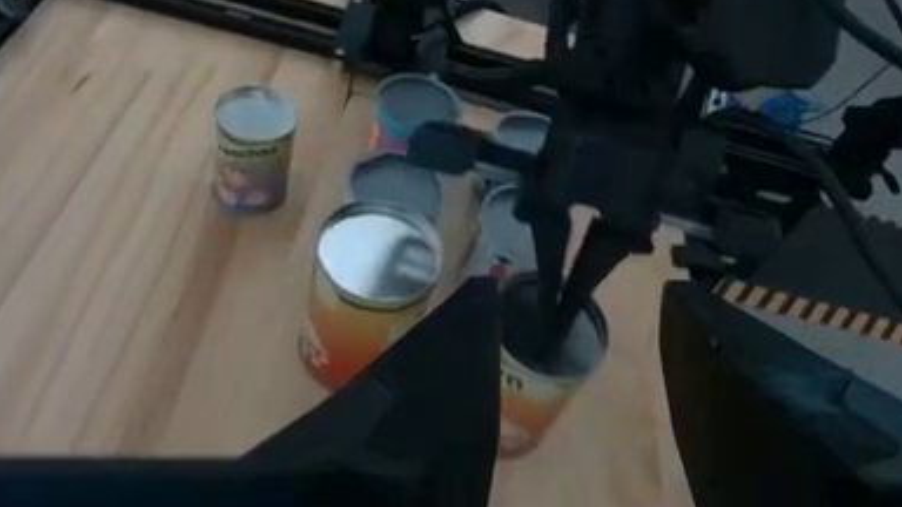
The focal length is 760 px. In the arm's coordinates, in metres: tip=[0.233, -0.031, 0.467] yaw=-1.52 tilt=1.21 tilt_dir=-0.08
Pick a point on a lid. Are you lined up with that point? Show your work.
Lid: at (381, 242)
Spot straight below the gripper: below the picture
Gap right in the picture ≈ -0.018 m
Gap up in the picture ≈ 0.217 m
Picture right, in the arm's axes = (cos(yaw), sin(yaw)) = (cos(-1.52), sin(-1.52)) = (0.051, -0.999)
Picture up, in the arm's axes = (-sin(yaw), cos(yaw)) = (0.999, 0.051)
Move = gap right * picture right + gap up * picture up = -0.018 * (0.051, -0.999) + 0.217 * (0.999, 0.051) = (0.216, 0.029) m
Target = tip + move = (0.233, -0.031) + (0.216, 0.029) = (0.449, -0.002) m
Distance to move = sqrt(0.216^2 + 0.029^2) = 0.218 m
Lined up (within 0.02 m)? 0.218 >= 0.02, so no
